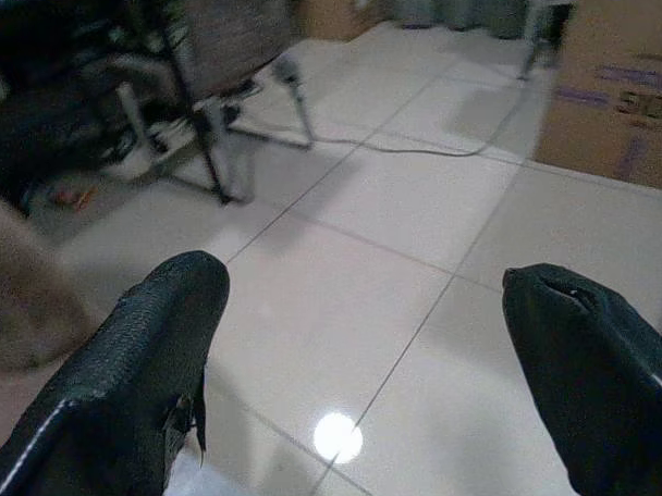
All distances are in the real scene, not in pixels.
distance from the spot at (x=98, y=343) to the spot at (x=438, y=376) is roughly 91.7 centimeters
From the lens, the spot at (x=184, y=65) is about 108.9 centimeters away.
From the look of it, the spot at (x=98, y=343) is 6.4 centimeters from the camera.
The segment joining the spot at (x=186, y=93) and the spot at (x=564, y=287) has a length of 120.1 centimeters.
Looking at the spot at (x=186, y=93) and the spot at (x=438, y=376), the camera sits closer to the spot at (x=438, y=376).
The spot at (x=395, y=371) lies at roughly 92.9 centimeters from the camera.
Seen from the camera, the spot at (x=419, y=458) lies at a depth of 80.8 centimeters.
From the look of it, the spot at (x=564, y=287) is 8.3 centimeters from the camera.
